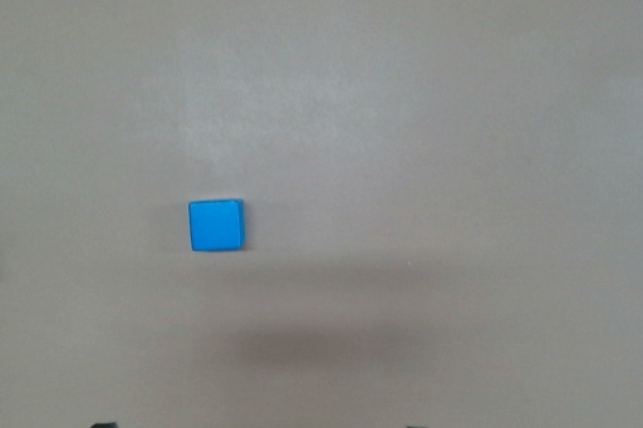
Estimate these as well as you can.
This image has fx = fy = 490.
Determine whether the blue cube at (215, 220) is narrower than 90mm. Return a boolean.
true

